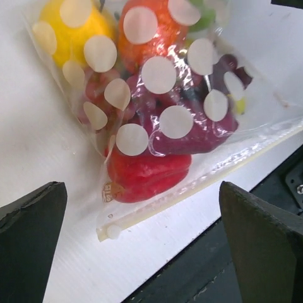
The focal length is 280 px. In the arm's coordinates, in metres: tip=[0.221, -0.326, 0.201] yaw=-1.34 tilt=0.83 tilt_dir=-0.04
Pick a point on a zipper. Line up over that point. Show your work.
Zipper: at (208, 172)
Where the gripper would land: (110, 164)
Error right in the image ≈ 0.104 m
Error up in the image ≈ -0.012 m
Image right, in the arm's axes = (cos(yaw), sin(yaw)) = (cos(-1.34), sin(-1.34)) = (0.229, -0.973)
Image up, in the arm's axes = (-sin(yaw), cos(yaw)) = (0.973, 0.229)
Move = error right × image right + error up × image up = 0.104 × (0.229, -0.973) + (-0.012) × (0.973, 0.229) = (0.012, -0.104) m
Target = tip + move = (0.221, -0.326) + (0.012, -0.104) = (0.233, -0.430) m
Distance to move = √(0.012² + (-0.104)²) = 0.105 m
Lined up before the move (within 0.02 m)? 0.105 ≥ 0.02, so no
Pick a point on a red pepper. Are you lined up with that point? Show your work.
Red pepper: at (148, 175)
Where the gripper would land: (110, 164)
Error right in the image ≈ 0.033 m
Error up in the image ≈ -0.009 m
Image right, in the arm's axes = (cos(yaw), sin(yaw)) = (cos(-1.34), sin(-1.34)) = (0.229, -0.973)
Image up, in the arm's axes = (-sin(yaw), cos(yaw)) = (0.973, 0.229)
Move = error right × image right + error up × image up = 0.033 × (0.229, -0.973) + (-0.009) × (0.973, 0.229) = (-0.001, -0.034) m
Target = tip + move = (0.221, -0.326) + (-0.001, -0.034) = (0.220, -0.360) m
Distance to move = √((-0.001)² + (-0.034)²) = 0.034 m
Lined up (within 0.02 m)? 0.034 ≥ 0.02, so no
